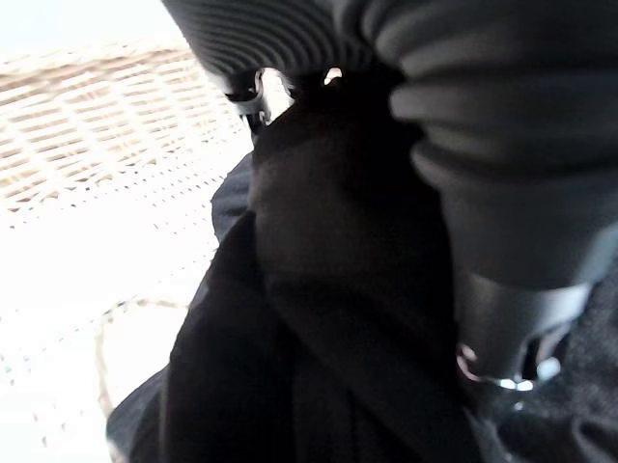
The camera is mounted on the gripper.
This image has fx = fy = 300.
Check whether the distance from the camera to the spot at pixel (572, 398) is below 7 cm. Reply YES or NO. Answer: NO
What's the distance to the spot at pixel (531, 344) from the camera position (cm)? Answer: The spot at pixel (531, 344) is at a depth of 6.8 cm.
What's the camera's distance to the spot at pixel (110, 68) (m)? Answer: Seen from the camera, the spot at pixel (110, 68) lies at a depth of 0.177 m.
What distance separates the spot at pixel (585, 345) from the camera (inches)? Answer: In camera coordinates, the spot at pixel (585, 345) has a depth of 4.2 in.
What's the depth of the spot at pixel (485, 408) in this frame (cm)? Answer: From where the picture was taken, the spot at pixel (485, 408) is about 8.2 cm away.
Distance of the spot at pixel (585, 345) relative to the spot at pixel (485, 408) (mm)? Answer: The direct distance between the spot at pixel (485, 408) and the spot at pixel (585, 345) works out to 56 mm.
